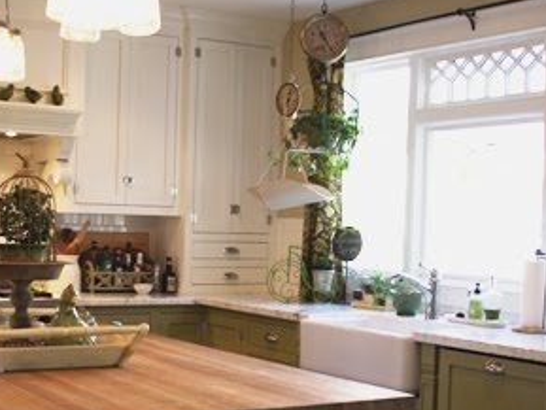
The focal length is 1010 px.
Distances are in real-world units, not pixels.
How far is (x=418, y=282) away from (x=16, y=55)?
8.61ft

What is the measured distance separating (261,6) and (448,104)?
4.20ft

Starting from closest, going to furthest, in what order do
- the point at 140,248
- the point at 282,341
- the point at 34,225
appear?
the point at 34,225 < the point at 282,341 < the point at 140,248

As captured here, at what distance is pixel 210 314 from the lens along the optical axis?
566 centimetres

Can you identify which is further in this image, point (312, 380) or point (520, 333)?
point (520, 333)

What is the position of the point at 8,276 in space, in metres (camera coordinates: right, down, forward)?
(-0.74, 0.20, 2.76)

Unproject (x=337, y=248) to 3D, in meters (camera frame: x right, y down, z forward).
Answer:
(0.34, 0.24, 5.51)

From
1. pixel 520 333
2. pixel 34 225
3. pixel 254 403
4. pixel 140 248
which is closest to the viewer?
pixel 254 403

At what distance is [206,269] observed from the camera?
5.93 m

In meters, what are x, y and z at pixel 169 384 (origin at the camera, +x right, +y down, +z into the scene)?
(-0.26, 0.45, 2.51)

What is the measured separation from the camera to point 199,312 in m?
5.71

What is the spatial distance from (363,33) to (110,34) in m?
1.40

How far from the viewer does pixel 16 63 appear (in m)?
3.04

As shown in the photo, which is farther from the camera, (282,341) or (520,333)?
(282,341)

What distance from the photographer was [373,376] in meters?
4.34

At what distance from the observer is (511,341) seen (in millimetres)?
3933

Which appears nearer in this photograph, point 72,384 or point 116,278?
point 72,384

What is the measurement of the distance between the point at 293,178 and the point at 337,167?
12.0 inches

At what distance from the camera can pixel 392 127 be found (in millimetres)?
5602

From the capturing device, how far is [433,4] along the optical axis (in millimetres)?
5198

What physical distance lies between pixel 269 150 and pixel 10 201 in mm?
3394

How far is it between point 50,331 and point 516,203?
9.19ft

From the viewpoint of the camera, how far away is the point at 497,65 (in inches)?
194
